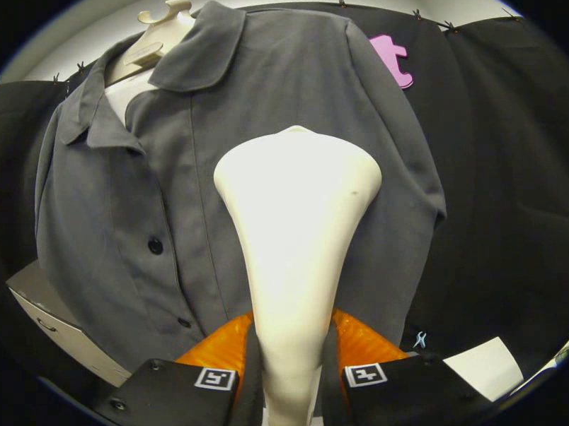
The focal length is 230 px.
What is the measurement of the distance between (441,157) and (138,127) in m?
0.964

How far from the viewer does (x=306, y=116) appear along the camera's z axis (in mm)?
149

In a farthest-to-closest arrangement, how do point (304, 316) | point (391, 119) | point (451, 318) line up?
1. point (451, 318)
2. point (391, 119)
3. point (304, 316)

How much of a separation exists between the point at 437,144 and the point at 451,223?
1.302 ft

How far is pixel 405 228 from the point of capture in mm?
149

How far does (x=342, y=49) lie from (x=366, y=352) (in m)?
0.234

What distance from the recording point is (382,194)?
0.498ft

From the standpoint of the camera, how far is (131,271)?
0.174 metres

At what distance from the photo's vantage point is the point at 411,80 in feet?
2.091

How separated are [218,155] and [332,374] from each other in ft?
0.537

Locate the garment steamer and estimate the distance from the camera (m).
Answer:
(296, 234), 0.107 m

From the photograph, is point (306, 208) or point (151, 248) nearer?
point (306, 208)

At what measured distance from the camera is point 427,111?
2.222ft

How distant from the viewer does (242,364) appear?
75 mm

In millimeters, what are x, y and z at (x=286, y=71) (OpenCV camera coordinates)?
(0, -124, 142)

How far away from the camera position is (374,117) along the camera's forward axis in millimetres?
140

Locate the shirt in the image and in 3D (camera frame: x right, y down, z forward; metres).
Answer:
[165, 185], at (-0.093, -0.024, 0.158)

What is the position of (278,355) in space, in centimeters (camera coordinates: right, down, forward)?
(-0.4, 8.2, 9.2)

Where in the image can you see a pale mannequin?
[154, 40]

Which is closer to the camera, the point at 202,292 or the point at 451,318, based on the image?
the point at 202,292
